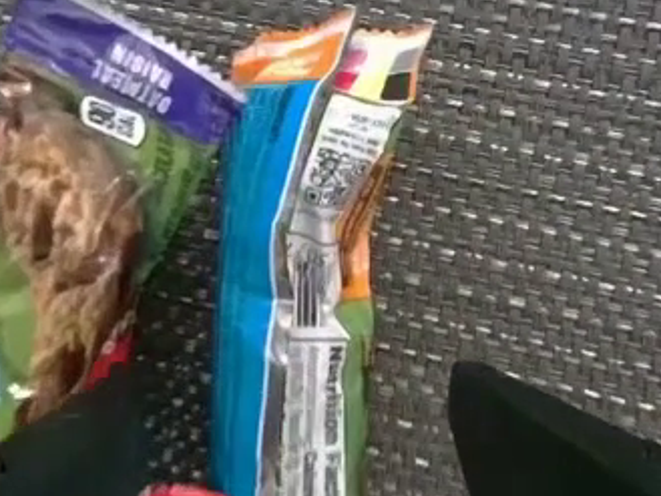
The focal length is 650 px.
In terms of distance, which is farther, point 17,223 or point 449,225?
point 449,225

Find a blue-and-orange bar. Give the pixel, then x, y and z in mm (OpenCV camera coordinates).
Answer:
(296,370), at (-6, 21, 111)

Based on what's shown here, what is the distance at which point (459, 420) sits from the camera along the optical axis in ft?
0.337

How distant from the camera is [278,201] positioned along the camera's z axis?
110 mm

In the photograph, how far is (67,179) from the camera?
10.1 centimetres

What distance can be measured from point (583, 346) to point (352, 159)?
61 mm

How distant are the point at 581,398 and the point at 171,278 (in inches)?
3.41

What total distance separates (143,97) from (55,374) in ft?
0.160

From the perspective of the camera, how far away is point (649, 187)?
135 millimetres

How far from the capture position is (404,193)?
0.136 metres

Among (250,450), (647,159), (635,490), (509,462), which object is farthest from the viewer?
(647,159)

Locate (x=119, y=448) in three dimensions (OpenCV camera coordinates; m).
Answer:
(-0.028, 0.027, 0.084)

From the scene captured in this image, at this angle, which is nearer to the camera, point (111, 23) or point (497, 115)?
point (111, 23)

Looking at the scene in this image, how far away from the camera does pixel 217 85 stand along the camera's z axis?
4.50 inches

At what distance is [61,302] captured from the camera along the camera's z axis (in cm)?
10.0

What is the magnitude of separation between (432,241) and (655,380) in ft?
0.168

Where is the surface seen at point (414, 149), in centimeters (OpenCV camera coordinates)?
(1.6, -1.9, 13.6)

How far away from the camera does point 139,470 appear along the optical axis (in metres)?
0.097
